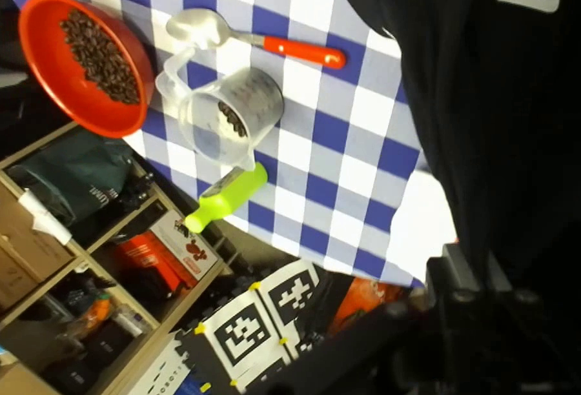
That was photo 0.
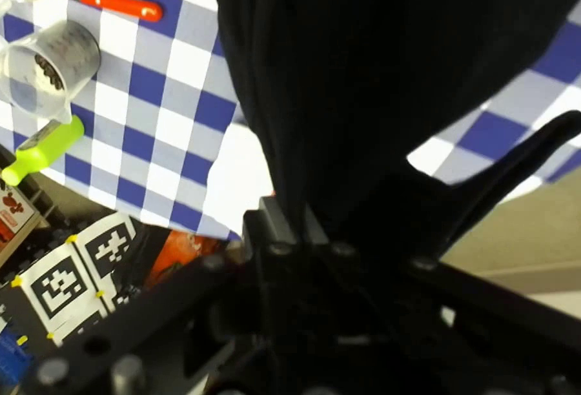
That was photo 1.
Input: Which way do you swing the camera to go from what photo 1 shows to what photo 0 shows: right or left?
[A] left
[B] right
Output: [A]
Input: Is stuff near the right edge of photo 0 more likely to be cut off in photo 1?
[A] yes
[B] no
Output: [B]
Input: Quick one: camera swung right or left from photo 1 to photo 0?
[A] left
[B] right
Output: [A]
